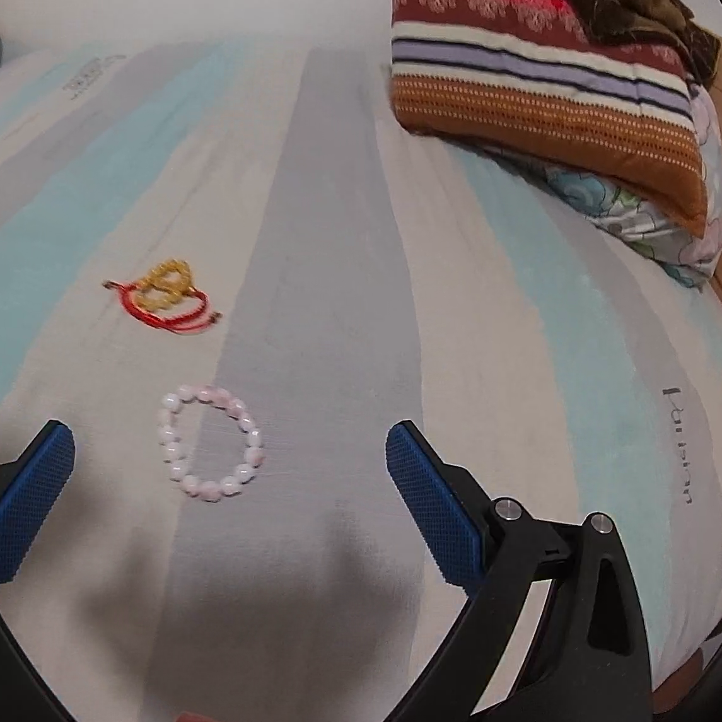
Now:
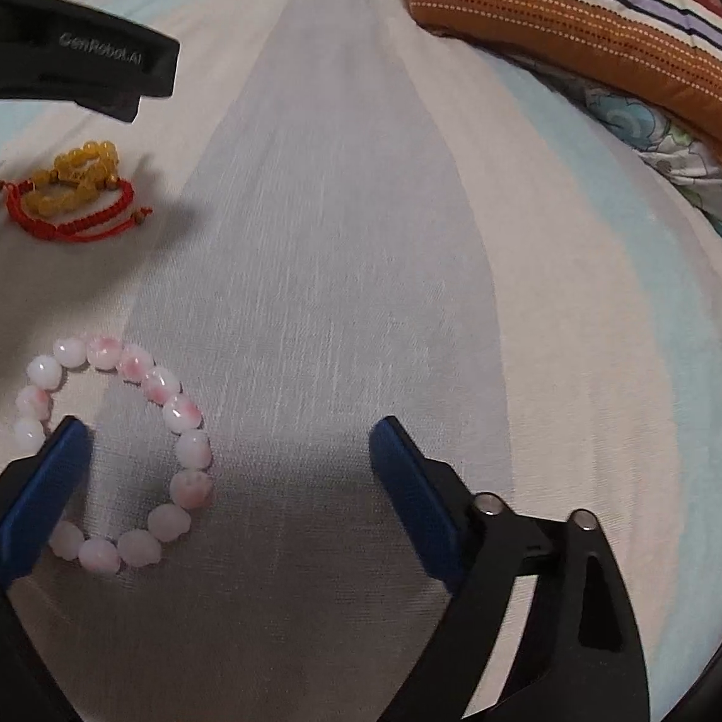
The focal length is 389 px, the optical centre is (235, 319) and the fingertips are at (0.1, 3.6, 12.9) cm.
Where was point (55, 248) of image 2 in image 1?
[160, 332]
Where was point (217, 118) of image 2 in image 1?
[251, 244]
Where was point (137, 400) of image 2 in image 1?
[221, 417]
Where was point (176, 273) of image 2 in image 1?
[240, 351]
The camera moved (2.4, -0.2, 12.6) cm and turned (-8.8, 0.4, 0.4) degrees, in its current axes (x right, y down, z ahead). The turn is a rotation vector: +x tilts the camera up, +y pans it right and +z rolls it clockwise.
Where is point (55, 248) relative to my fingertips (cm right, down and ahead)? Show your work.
Match in image 1: (160, 332)
Lens distortion: too large to triangulate
Depth by eye ≈ 15.6 cm
Right of the camera ≈ -7.9 cm
Down from the camera ≈ -3.1 cm
Offset = (right, down, depth) - fingertips = (-7.9, -3.1, 15.6) - (0.1, 3.6, 12.9) = (-8.0, -6.7, 2.7) cm
Would closing now pinch that exact spot? no
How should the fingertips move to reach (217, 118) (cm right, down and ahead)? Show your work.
Match in image 1: (251, 244)
Lens distortion: too large to triangulate
Depth by eye ≈ 21.5 cm
Right of the camera ≈ -1.1 cm
Down from the camera ≈ -12.2 cm
Offset = (right, down, depth) - fingertips = (-1.1, -12.2, 21.5) - (0.1, 3.6, 12.9) = (-1.2, -15.8, 8.6) cm
Would closing now pinch that exact spot? no
